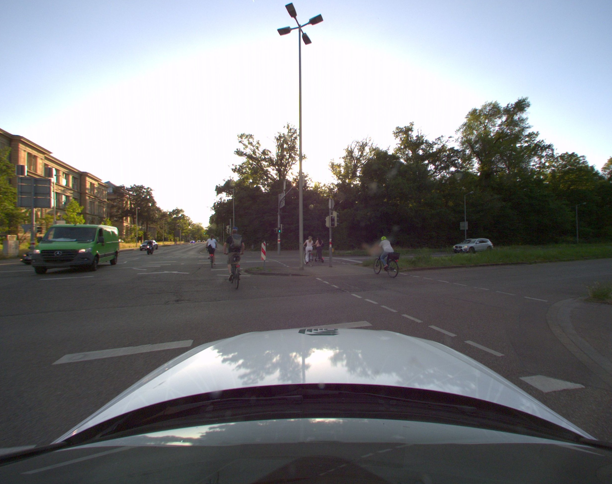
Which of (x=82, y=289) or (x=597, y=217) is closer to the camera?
(x=82, y=289)

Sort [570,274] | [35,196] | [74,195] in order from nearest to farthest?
1. [570,274]
2. [35,196]
3. [74,195]

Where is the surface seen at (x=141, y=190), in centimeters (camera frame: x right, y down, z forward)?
(-5003, -1560, 7554)

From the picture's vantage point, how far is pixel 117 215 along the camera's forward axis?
7542cm

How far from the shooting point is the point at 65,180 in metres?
50.3

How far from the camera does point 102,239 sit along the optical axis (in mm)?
12622

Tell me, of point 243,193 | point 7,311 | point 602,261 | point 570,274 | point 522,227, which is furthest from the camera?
point 522,227

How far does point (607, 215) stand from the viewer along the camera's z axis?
2050 inches

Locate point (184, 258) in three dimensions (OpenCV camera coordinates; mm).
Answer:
(-10401, 1389, 21317)

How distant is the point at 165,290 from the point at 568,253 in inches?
1050

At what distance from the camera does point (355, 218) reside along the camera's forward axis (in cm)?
3011

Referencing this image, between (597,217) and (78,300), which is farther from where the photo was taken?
(597,217)

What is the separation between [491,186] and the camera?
144ft

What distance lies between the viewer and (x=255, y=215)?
1318 inches

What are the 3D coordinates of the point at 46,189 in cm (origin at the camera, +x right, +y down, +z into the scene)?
(-2291, -461, 2226)

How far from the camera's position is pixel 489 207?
3160 cm

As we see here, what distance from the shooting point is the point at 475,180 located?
1696 inches

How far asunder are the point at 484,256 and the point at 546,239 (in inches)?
1669

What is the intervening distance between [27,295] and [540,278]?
55.6 feet

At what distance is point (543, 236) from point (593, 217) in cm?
2479

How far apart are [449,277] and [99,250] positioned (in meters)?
16.6

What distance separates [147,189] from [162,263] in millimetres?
74144

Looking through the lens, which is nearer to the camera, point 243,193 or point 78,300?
point 78,300
